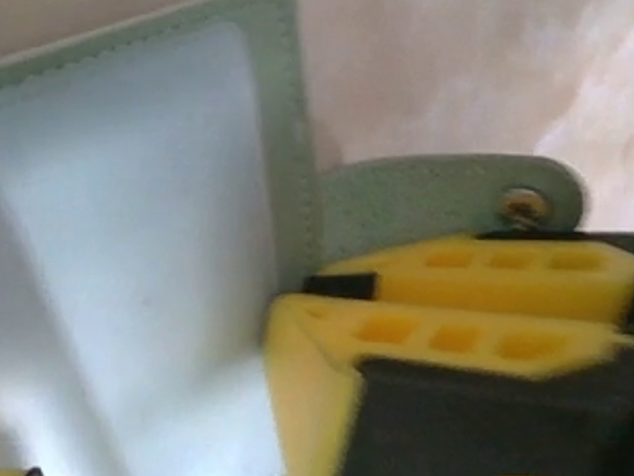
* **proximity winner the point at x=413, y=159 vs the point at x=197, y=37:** The point at x=197, y=37.
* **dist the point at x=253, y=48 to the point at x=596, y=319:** 3.0 inches.
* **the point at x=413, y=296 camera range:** 6.0 inches.
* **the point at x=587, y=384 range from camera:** 4.2 inches.
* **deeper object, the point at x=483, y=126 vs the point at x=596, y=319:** The point at x=483, y=126.
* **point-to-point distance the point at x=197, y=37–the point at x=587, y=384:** 3.1 inches.
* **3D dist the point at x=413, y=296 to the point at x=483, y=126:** 2.6 inches.
